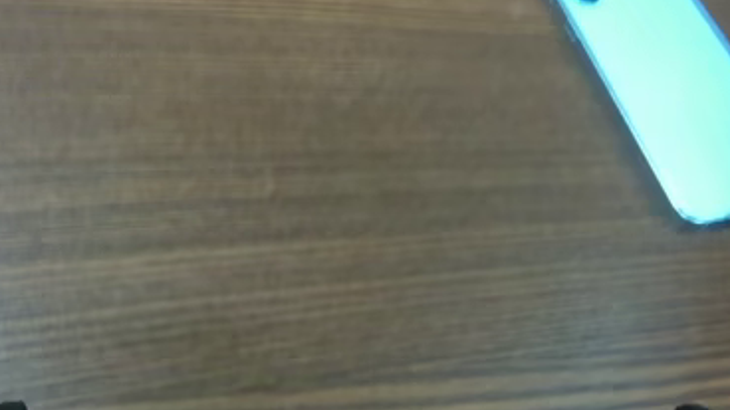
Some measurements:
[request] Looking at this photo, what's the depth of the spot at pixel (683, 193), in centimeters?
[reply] 21.0 cm
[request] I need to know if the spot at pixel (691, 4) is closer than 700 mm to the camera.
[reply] Yes
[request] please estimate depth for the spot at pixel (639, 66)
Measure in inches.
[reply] 9.3 in
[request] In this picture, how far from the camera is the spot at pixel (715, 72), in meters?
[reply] 0.247 m
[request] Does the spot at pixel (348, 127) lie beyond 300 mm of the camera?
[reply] No
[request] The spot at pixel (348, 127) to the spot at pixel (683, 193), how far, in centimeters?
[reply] 11.2 cm
